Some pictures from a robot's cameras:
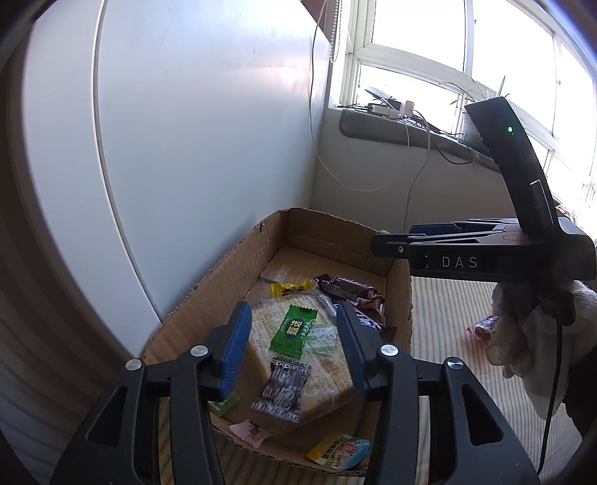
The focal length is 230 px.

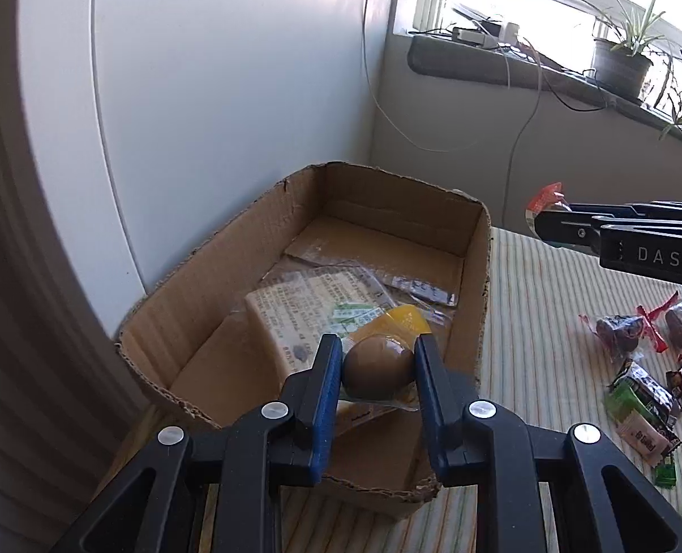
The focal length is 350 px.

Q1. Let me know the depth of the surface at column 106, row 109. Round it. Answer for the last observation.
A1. roughly 12 centimetres

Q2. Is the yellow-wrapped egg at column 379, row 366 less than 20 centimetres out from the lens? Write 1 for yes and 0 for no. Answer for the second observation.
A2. 1

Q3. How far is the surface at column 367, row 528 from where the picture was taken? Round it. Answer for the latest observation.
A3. roughly 15 centimetres

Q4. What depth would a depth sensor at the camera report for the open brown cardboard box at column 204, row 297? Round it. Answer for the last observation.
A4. roughly 22 centimetres

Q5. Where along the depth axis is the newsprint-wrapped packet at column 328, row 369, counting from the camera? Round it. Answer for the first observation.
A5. roughly 15 centimetres

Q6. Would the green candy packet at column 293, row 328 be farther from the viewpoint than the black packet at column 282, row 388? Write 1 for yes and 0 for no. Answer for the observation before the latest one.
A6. 1

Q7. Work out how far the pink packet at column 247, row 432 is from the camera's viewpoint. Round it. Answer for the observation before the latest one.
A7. roughly 11 centimetres

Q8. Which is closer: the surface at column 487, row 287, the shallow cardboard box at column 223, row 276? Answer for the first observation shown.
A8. the shallow cardboard box at column 223, row 276

